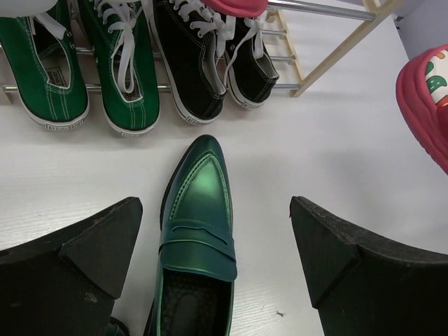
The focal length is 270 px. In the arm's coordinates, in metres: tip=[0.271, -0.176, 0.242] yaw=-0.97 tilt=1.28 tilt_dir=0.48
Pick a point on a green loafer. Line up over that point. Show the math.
Green loafer: at (197, 272)
Where the gripper would land: (165, 238)
Offset right in the image ≈ 0.029 m
Offset up in the image ≈ -0.034 m
Image right, in the arm's axes = (cos(yaw), sin(yaw)) = (cos(-0.97), sin(-0.97)) = (0.565, -0.825)
Image up, in the arm's axes = (-sin(yaw), cos(yaw)) = (0.825, 0.565)
Move = offset right · image right + offset up · image up = 0.029 · (0.565, -0.825) + (-0.034) · (0.825, 0.565) = (-0.012, -0.043) m
Target = tip + move = (0.271, -0.176) + (-0.012, -0.043) = (0.259, -0.219) m
Length of the move = √((-0.012)² + (-0.043)²) = 0.045 m
Lined up before the move (within 0.02 m)? 0.045 ≥ 0.02, so no
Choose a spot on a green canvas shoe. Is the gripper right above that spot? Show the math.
Green canvas shoe: at (36, 42)
Where the gripper would land: (165, 238)
Offset right in the image ≈ -0.155 m
Offset up in the image ≈ 0.197 m
Image right, in the arm's axes = (cos(yaw), sin(yaw)) = (cos(-0.97), sin(-0.97)) = (0.565, -0.825)
Image up, in the arm's axes = (-sin(yaw), cos(yaw)) = (0.825, 0.565)
Move = offset right · image right + offset up · image up = -0.155 · (0.565, -0.825) + 0.197 · (0.825, 0.565) = (0.075, 0.239) m
Target = tip + move = (0.271, -0.176) + (0.075, 0.239) = (0.346, 0.063) m
Length of the move = √(0.075² + 0.239²) = 0.250 m
Lined up (within 0.02 m)? 0.250 ≥ 0.02, so no
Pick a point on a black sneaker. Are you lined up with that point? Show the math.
Black sneaker: at (184, 26)
Where the gripper would land: (165, 238)
Offset right in the image ≈ 0.001 m
Offset up in the image ≈ 0.273 m
Image right, in the arm's axes = (cos(yaw), sin(yaw)) = (cos(-0.97), sin(-0.97)) = (0.565, -0.825)
Image up, in the arm's axes = (-sin(yaw), cos(yaw)) = (0.825, 0.565)
Move = offset right · image right + offset up · image up = 0.001 · (0.565, -0.825) + 0.273 · (0.825, 0.565) = (0.226, 0.153) m
Target = tip + move = (0.271, -0.176) + (0.226, 0.153) = (0.497, -0.023) m
Length of the move = √(0.226² + 0.153²) = 0.273 m
Lined up (within 0.02 m)? 0.273 ≥ 0.02, so no
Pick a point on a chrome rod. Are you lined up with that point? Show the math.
Chrome rod: at (358, 15)
Where the gripper would land: (165, 238)
Offset right in the image ≈ 0.198 m
Offset up in the image ≈ 0.261 m
Image right, in the arm's axes = (cos(yaw), sin(yaw)) = (cos(-0.97), sin(-0.97)) = (0.565, -0.825)
Image up, in the arm's axes = (-sin(yaw), cos(yaw)) = (0.825, 0.565)
Move = offset right · image right + offset up · image up = 0.198 · (0.565, -0.825) + 0.261 · (0.825, 0.565) = (0.327, -0.016) m
Target = tip + move = (0.271, -0.176) + (0.327, -0.016) = (0.598, -0.192) m
Length of the move = √(0.327² + (-0.016)²) = 0.327 m
Lined up (within 0.02 m)? 0.327 ≥ 0.02, so no
